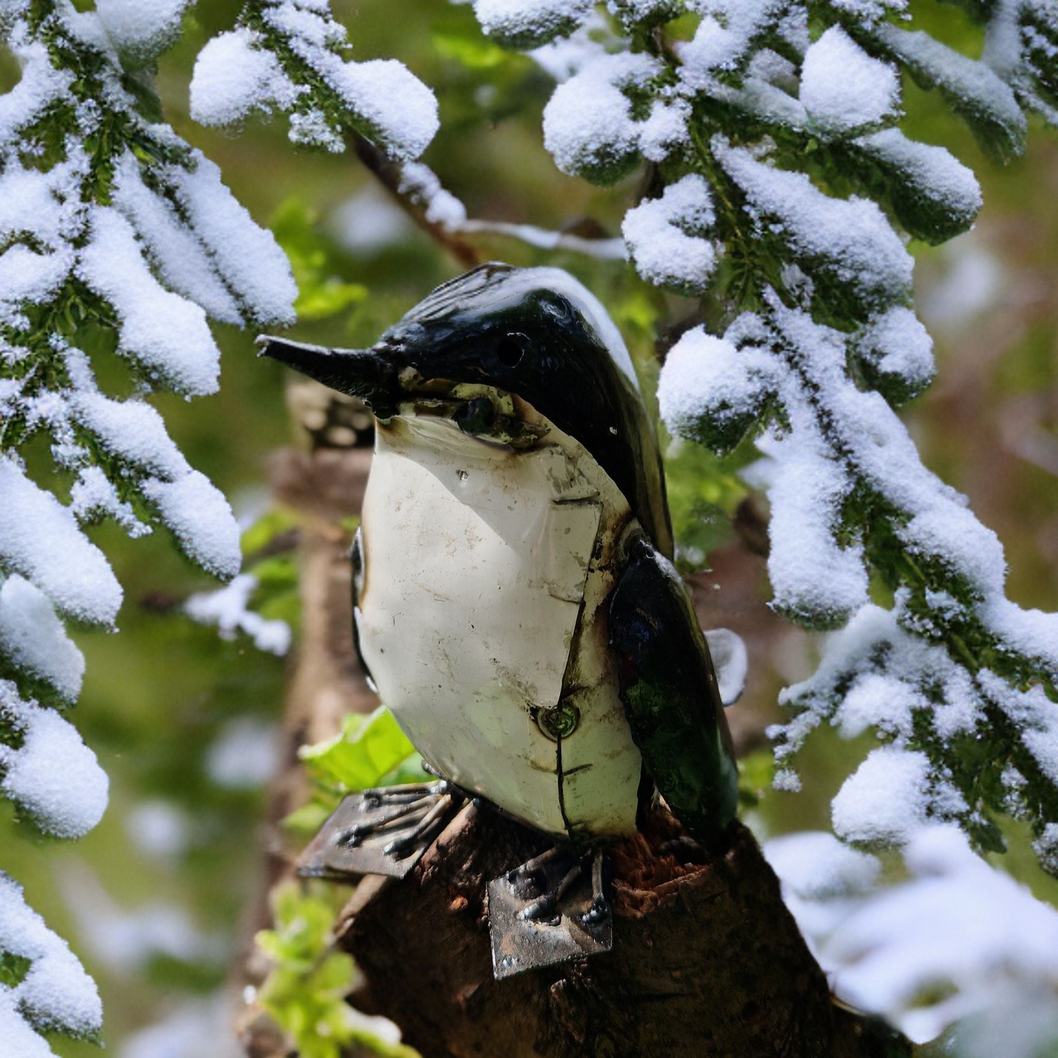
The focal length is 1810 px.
[request] Calculate the distance from the surface at (843,909) to the surface at (128,414). [mm]
[reply] 399 millimetres
[request] What's the distance from my viewpoint to the penguin sculpture at (519,602) in mm?
[reply] 690 millimetres
[request] Range to the surface at (429,802) in mm?
[reply] 829 millimetres
[request] How far does the camera sit from the surface at (128,414) in mm?
[reply] 714 millimetres
